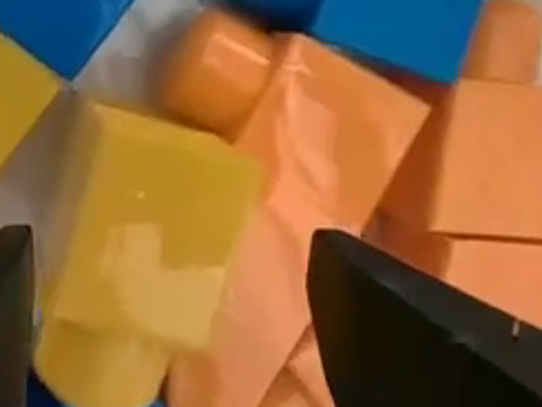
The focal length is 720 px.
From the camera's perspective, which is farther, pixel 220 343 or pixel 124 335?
pixel 220 343

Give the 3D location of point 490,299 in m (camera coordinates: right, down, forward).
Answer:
(0.053, 0.023, 0.198)

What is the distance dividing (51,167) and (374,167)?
3.12 inches

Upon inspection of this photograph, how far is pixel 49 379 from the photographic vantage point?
0.14 meters

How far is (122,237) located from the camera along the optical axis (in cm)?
12.9

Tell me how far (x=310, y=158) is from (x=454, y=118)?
0.04 metres

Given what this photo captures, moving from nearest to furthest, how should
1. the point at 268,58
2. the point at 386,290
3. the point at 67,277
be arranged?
the point at 386,290, the point at 67,277, the point at 268,58

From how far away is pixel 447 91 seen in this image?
182 millimetres

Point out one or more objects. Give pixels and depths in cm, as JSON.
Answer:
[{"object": "yellow block", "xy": [147, 255], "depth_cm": 13.1}]

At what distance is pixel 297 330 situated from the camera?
18.1 cm

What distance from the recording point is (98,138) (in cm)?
12.5

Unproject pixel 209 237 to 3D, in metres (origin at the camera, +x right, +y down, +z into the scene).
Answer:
(-0.012, 0.006, 0.134)

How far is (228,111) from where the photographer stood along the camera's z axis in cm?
16.8

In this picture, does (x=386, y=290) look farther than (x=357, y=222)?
No

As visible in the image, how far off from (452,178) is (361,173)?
24mm

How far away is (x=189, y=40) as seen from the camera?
168 millimetres

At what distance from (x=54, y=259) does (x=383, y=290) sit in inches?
2.78

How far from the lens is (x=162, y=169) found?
12.8 centimetres
